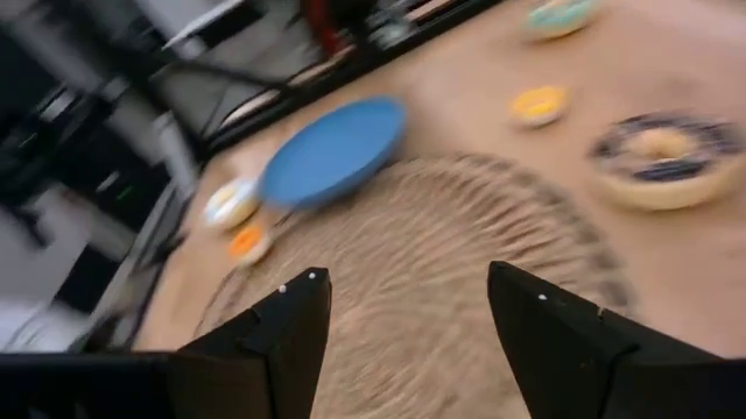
How far does the donut at pixel (667,156) sit to either side of the jaws, in centimetres? Roughly is fine. Use a full sentence.
The TCP must translate sideways to align with the donut at pixel (667,156), by 18 centimeters to the right.
How far ahead of your fingertips is the donut at pixel (667,156), counting only the way the gripper faces, in centimetres? Roughly is fine. Use a full sentence.
In the gripper's forward direction, the gap from the tips to the donut at pixel (667,156) measures 14 centimeters.
